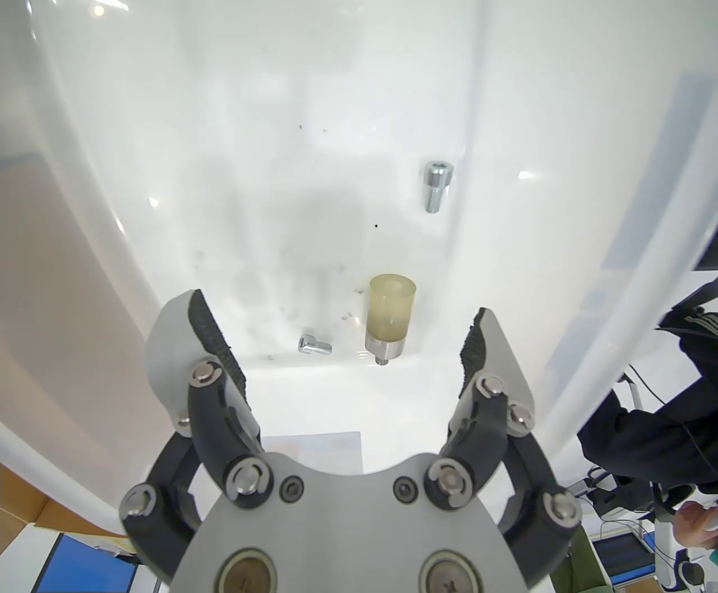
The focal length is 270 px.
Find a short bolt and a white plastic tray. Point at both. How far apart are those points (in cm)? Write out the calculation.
Short bolt: pixel (313, 345), depth ≈ 18.2 cm
White plastic tray: pixel (78, 169), depth ≈ 11.9 cm
Difference in the image plane ≈ 14.0 cm
Depth difference = 18.2 - 11.9 = 6.3 cm
Total distance = √(difference in the image plane² + depth difference²) = √(14.0² + 6.3²) = 15.4 cm
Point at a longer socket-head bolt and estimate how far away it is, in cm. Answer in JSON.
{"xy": [436, 182], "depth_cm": 12.6}
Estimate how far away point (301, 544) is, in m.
0.049
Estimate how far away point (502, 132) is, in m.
0.115
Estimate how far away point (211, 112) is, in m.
0.109
